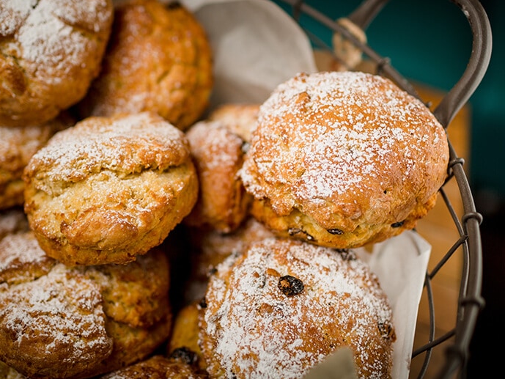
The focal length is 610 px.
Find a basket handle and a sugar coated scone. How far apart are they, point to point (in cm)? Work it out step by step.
Basket handle: pixel (466, 9), depth ≈ 26.9 cm
Sugar coated scone: pixel (344, 160), depth ≈ 23.9 cm
Gap across the image ≈ 9.0 cm
Depth gap = 26.9 - 23.9 = 3.0 cm
Total distance = √(gap across the image² + depth gap²) = √(9.0² + 3.0²) = 9.5 cm
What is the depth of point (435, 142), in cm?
25.0
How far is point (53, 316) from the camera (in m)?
0.251
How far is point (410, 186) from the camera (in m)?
0.242
